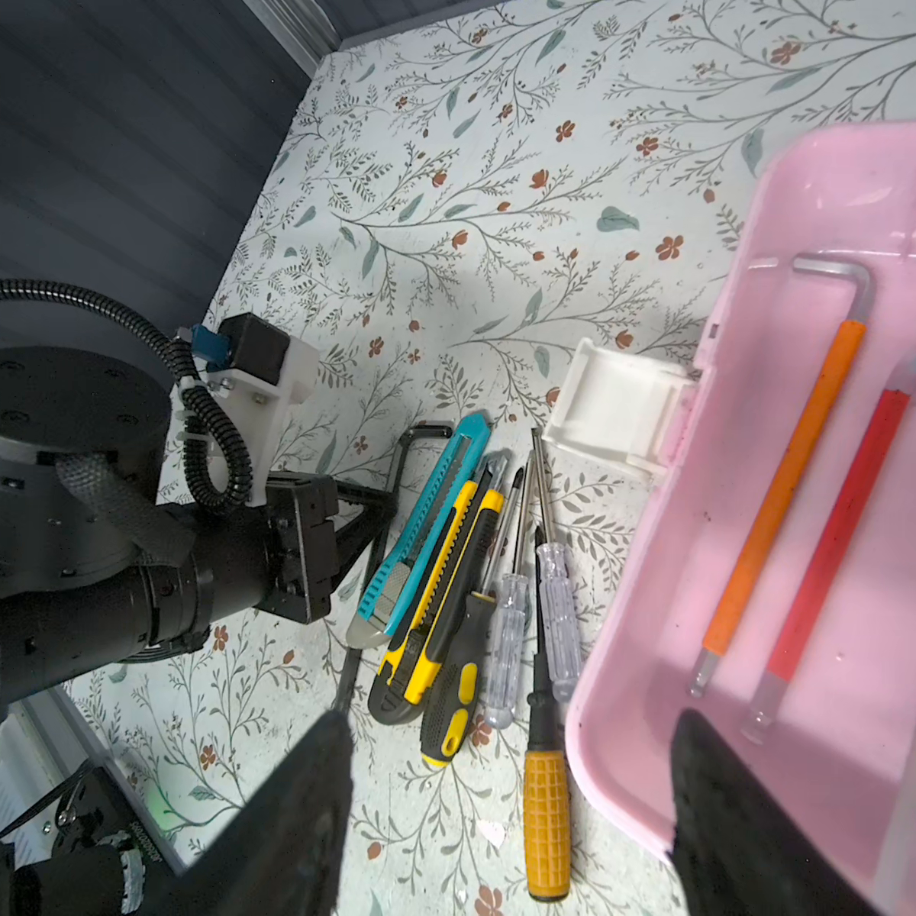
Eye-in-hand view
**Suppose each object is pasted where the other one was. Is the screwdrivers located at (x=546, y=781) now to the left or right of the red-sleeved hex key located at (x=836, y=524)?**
Right

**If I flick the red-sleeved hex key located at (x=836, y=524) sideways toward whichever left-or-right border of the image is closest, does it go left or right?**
Right

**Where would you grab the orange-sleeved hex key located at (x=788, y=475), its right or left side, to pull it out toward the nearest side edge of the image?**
Right

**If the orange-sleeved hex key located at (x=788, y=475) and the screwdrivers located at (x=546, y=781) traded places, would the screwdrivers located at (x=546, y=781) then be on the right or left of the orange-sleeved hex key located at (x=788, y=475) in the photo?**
Right

